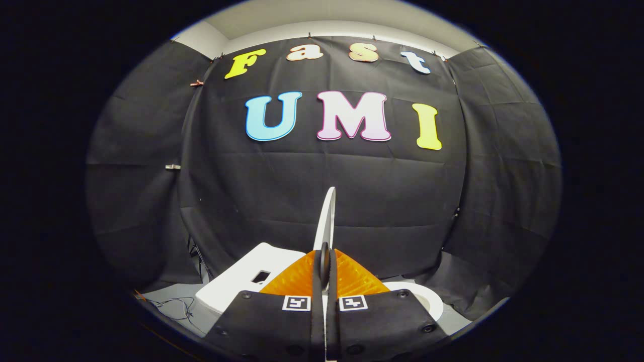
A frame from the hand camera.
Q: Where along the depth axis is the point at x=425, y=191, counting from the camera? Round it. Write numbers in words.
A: seventy-three centimetres
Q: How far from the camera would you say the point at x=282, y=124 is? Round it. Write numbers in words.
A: seventy-three centimetres
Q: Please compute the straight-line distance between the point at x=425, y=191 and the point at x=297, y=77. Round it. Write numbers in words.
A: ninety-nine centimetres
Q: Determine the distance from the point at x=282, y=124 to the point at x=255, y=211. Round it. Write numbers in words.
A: fifty-one centimetres
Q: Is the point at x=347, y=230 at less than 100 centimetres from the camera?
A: yes
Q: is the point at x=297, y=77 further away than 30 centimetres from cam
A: yes
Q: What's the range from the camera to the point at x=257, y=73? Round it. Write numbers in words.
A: seventy-two centimetres
